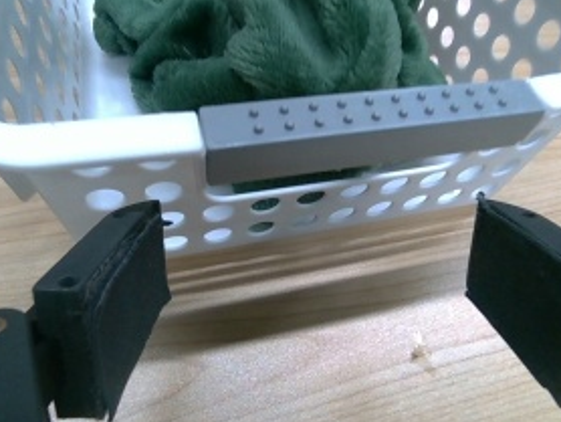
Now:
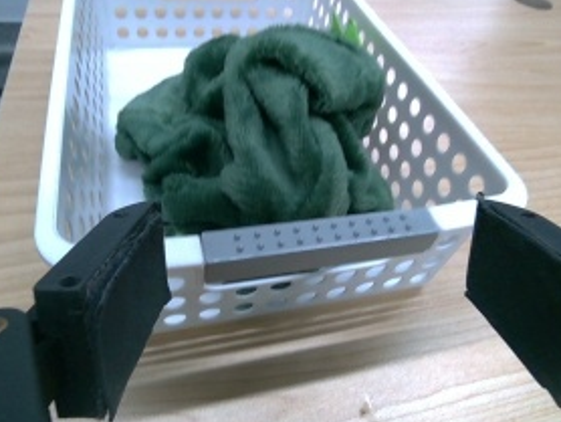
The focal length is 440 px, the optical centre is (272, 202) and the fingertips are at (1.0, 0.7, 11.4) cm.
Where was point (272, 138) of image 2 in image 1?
out of view
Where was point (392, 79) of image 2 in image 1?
out of view
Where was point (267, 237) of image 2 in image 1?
[299, 113]
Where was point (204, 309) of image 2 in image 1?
[211, 230]
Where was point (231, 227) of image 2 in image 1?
[244, 101]
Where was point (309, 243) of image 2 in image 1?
[362, 122]
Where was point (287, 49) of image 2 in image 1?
out of view
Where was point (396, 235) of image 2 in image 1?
[486, 113]
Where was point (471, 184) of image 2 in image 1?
out of view
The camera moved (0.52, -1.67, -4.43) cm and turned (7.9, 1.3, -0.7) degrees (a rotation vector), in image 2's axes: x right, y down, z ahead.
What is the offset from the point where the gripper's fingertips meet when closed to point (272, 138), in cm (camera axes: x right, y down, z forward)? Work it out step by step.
Match in image 1: out of view, so can't triangulate
Estimated depth ≈ 17.8 cm
Right of the camera = (x − centre x) × depth ÷ focal length = (272 − 272) × 17.8 ÷ 440 = 0.0 cm
Down from the camera = (y − centre y) × depth ÷ focal length = (138 − 202) × 17.8 ÷ 440 = -2.6 cm
From the fingertips = (right, down, depth) − fingertips = (0.0, -2.6, 17.8) − (1.0, 0.7, 11.4) = (-1.0, -3.3, 6.4) cm
Would the fingertips close on that exact spot? no
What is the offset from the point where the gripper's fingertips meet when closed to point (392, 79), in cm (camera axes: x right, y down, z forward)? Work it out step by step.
Match in image 1: out of view, so can't triangulate
Estimated depth ≈ 24.0 cm
Right of the camera = (x − centre x) × depth ÷ focal length = (392 − 272) × 24.0 ÷ 440 = 6.5 cm
Down from the camera = (y − centre y) × depth ÷ focal length = (79 − 202) × 24.0 ÷ 440 = -6.7 cm
From the fingertips = (right, down, depth) − fingertips = (6.5, -6.7, 24.0) − (1.0, 0.7, 11.4) = (5.5, -7.4, 12.6) cm
Would the fingertips close on that exact spot? no
